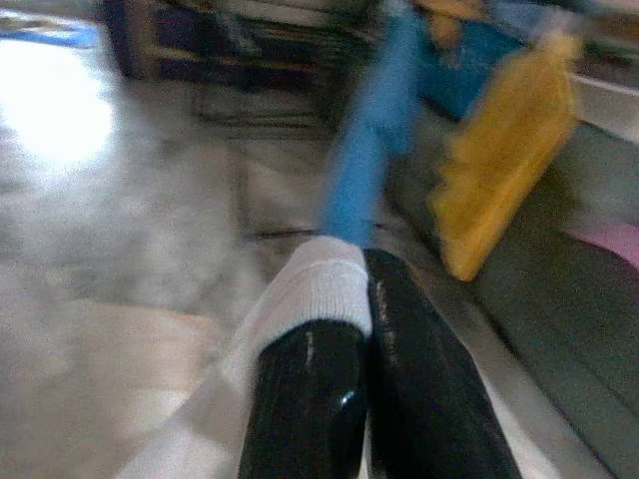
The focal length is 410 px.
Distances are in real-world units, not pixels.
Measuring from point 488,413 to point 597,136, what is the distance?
1207mm

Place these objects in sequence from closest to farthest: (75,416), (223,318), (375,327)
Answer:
(375,327) → (75,416) → (223,318)

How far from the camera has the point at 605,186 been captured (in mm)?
902

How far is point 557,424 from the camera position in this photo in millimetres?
986

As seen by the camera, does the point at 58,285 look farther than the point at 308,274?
Yes

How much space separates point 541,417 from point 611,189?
0.56 m

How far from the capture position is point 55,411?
804 mm

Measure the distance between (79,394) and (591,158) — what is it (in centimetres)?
122.8

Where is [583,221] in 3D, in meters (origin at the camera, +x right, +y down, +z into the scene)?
(0.583, -0.038, 0.906)

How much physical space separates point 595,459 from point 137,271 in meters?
1.19

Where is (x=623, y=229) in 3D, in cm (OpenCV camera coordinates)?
(68.5, -2.1, 92.4)

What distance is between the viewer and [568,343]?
3.060 feet

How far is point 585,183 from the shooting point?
90.3cm

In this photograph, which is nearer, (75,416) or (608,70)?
(75,416)

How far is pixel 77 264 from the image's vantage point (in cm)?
102.8

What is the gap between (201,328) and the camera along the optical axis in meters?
0.97

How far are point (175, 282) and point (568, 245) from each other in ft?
3.13

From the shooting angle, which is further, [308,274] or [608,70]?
[608,70]

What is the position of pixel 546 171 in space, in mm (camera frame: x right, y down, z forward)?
(529, -158, 959)

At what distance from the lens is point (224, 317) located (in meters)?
1.01

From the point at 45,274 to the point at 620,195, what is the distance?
4.454 ft

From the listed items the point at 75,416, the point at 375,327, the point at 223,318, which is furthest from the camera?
the point at 223,318

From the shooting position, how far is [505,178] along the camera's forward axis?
2.922ft
